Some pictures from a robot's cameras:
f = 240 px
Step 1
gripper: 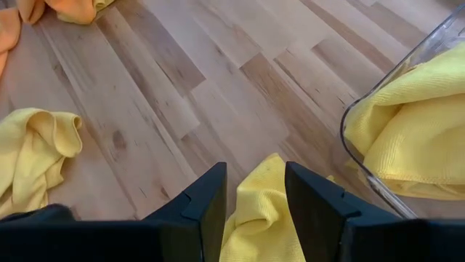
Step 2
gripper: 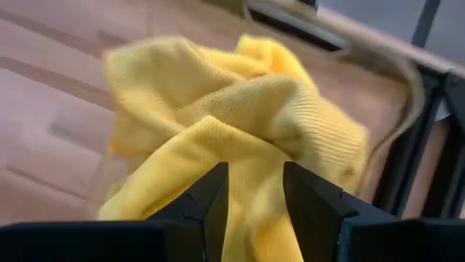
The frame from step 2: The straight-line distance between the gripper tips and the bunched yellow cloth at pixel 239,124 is 4.7 centimeters.
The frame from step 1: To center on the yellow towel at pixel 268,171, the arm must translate right.
